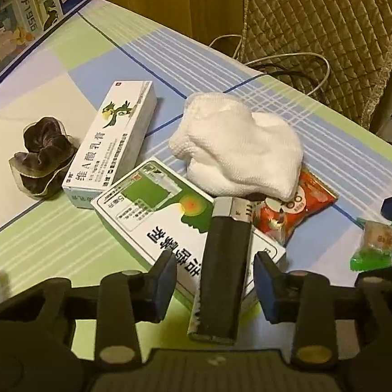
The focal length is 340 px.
| the green-and-white box near 158,211 depth value | 20.0 cm |
| width across the black lighter near 223,269 | 2.2 cm |
| camera range to the black lighter near 223,269 | 15.8 cm |
| real distance the black lighter near 223,269 to the green-and-white box near 158,211 | 6.2 cm |
